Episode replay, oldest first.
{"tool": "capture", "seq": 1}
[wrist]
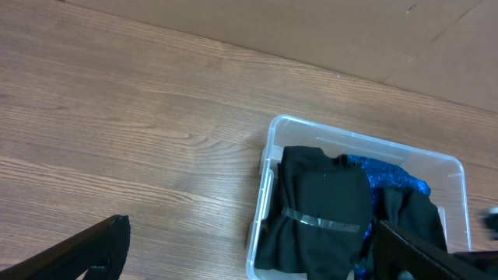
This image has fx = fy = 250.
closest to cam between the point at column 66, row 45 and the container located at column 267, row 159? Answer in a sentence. Checking the point at column 66, row 45 against the container located at column 267, row 159, the one with less depth is the container located at column 267, row 159.
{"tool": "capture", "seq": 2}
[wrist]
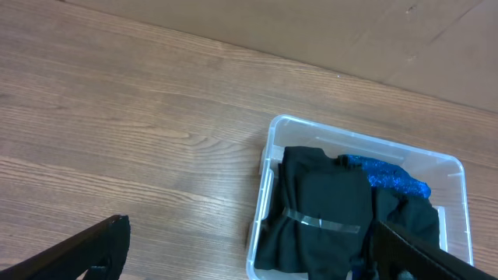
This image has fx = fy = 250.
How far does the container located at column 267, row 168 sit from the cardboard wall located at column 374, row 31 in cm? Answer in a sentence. The distance from the cardboard wall located at column 374, row 31 to the container located at column 267, row 168 is 38.2cm.
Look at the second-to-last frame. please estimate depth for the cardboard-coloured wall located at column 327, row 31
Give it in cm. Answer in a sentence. Seen from the camera, the cardboard-coloured wall located at column 327, row 31 lies at a depth of 55.2cm.
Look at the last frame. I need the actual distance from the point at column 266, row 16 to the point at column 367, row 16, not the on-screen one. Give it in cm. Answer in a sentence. Taking depth into account, the point at column 266, row 16 and the point at column 367, row 16 are 20.5cm apart.
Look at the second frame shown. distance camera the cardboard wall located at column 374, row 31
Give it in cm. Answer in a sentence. The cardboard wall located at column 374, row 31 lies at roughly 53.4cm from the camera.
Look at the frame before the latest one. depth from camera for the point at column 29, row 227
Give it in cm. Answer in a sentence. Relative to the camera, the point at column 29, row 227 sits at a depth of 44.8cm.
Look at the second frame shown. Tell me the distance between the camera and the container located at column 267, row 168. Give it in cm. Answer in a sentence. The range from the camera to the container located at column 267, row 168 is 41.8cm.
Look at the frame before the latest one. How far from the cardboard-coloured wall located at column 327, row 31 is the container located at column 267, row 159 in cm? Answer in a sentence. The vector from the container located at column 267, row 159 to the cardboard-coloured wall located at column 327, row 31 has a length of 32.8cm.
